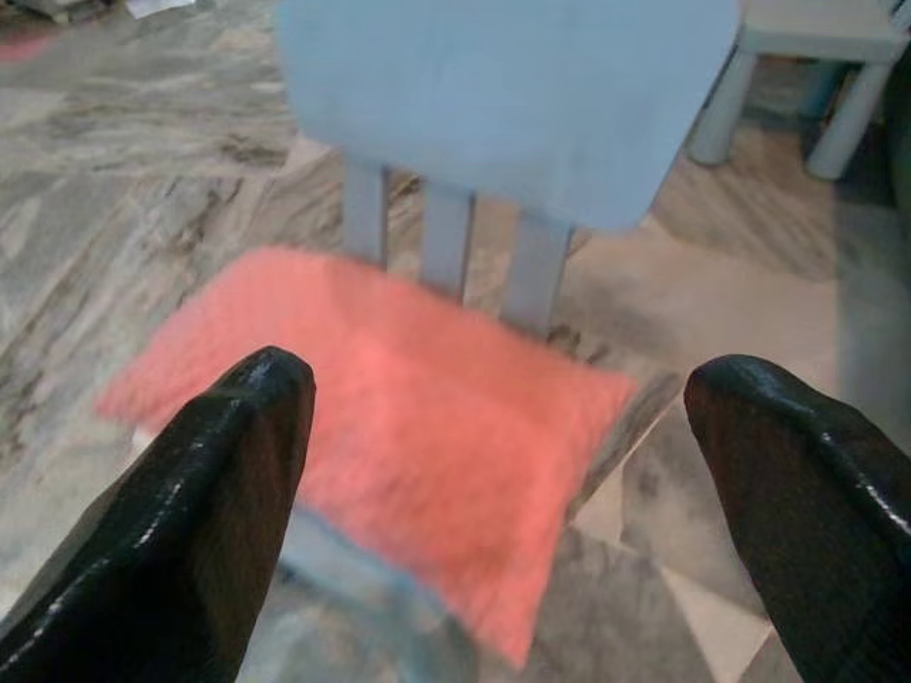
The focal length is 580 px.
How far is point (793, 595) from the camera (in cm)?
7.5
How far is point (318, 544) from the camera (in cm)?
45.9
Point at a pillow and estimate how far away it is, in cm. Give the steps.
Pixel: (385, 384)
Edge pixels: (321, 513), (449, 303)
Apparent size = sqrt((449 - 321)^2 + (513 - 303)^2) = 246 px
True size ≈ 20.3 cm
Depth = focal length * true size / apparent size = 580 * 20.3 / 246 = 47.9 cm
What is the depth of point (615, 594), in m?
0.725
